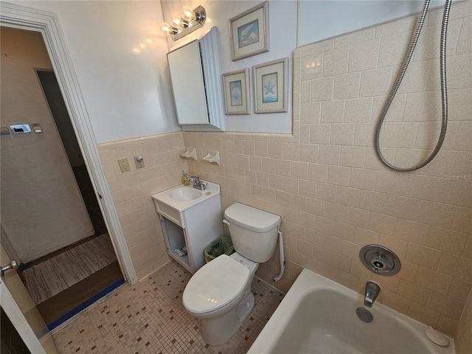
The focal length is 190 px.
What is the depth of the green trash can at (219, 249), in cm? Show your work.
Endpoints: (203, 253), (232, 243)
True size ≈ 27.9 cm
Size in pixels = √((232 − 203)² + (253 − 243)²) = 31 px
Distance from the camera = focal length × true size ÷ size in pixels = 190 × 27.9 ÷ 31 = 171.0 cm
